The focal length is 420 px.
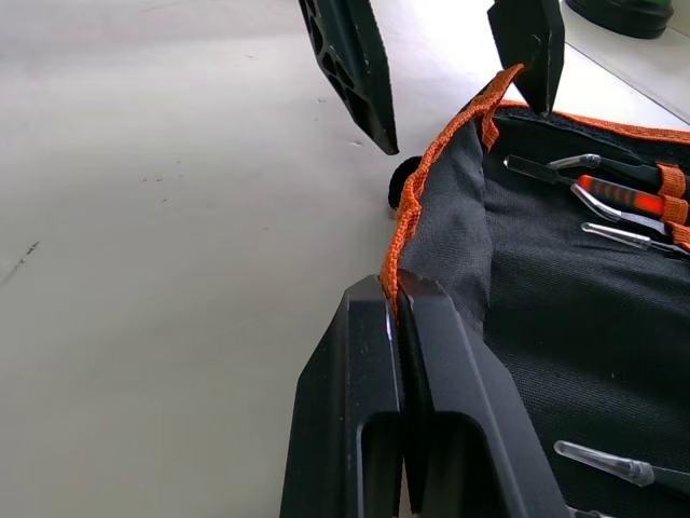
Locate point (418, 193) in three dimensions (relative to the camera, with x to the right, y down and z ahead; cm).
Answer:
(2.2, -1.9, 12.9)

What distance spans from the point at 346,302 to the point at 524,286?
0.089m

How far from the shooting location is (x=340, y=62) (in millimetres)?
133

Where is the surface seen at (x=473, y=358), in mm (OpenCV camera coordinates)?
(20, 16, 65)

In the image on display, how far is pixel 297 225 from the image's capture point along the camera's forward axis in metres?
0.150

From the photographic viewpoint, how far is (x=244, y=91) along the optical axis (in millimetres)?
203

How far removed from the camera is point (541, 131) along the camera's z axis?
0.201 metres

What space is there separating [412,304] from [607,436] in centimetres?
8.4

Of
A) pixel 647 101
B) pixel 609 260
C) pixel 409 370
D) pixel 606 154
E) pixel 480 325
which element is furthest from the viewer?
pixel 647 101

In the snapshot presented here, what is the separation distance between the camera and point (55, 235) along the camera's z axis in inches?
5.40

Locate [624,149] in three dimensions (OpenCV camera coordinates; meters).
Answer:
(0.139, -0.053, 0.208)

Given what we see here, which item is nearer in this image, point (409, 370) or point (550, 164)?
point (409, 370)

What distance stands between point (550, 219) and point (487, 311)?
65 millimetres

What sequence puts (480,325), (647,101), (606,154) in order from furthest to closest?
(647,101) > (606,154) > (480,325)

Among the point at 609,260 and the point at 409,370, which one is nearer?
the point at 409,370

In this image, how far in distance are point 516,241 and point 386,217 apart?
5.0 centimetres

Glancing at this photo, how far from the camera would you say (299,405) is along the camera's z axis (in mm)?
62

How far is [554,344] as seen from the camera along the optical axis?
0.131 meters

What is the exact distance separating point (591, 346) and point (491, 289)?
0.115 feet

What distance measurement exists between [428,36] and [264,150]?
17.4 centimetres

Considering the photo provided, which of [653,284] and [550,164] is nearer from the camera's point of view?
[653,284]

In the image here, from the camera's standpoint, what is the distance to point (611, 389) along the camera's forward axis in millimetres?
125

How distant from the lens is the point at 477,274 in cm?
13.4
